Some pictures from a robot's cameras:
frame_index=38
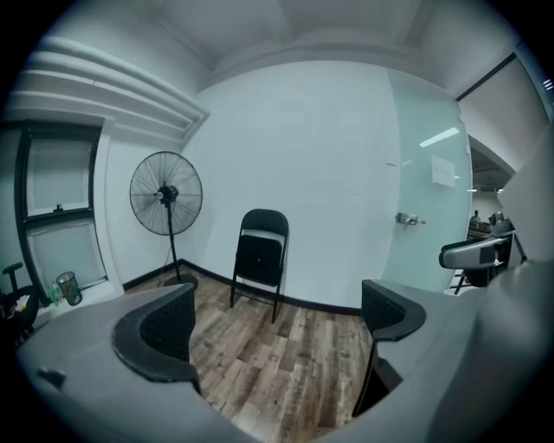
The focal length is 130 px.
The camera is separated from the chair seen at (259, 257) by one hundred ten centimetres.
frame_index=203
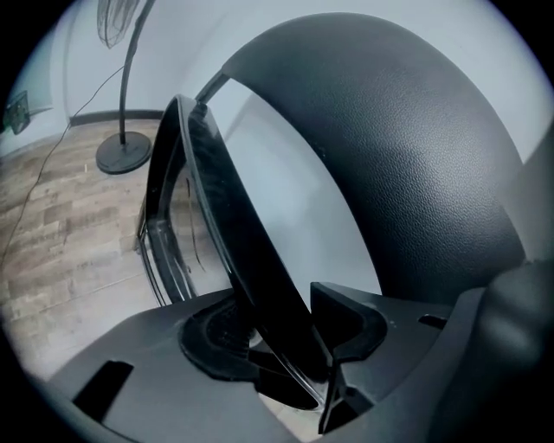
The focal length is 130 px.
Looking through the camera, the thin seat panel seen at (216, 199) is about eight centimetres away.
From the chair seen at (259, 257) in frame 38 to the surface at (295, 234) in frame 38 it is thirty-seven centimetres.
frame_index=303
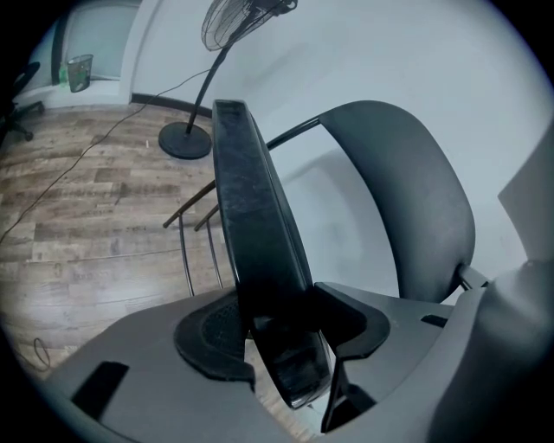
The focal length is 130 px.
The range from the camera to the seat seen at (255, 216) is eight centimetres.
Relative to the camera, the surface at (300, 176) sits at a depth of fifty centimetres.
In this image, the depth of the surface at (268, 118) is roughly sixty-two centimetres.
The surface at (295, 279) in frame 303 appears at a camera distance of eight centimetres.
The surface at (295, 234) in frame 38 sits one hundred ten centimetres from the camera.
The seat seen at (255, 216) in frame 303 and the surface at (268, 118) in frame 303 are seventy-nine centimetres apart.
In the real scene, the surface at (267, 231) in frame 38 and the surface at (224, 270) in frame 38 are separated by eighty centimetres, point to point.
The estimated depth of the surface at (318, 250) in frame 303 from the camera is forty-six centimetres.
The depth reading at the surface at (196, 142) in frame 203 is nine centimetres.
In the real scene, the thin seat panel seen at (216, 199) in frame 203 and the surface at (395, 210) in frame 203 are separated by sixteen centimetres, point to point.
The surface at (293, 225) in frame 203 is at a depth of nineteen centimetres.
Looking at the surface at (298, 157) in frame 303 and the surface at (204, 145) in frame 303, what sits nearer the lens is the surface at (298, 157) in frame 303.
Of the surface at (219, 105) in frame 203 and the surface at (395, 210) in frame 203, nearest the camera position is the surface at (395, 210) in frame 203.
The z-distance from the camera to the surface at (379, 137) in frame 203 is ten centimetres.
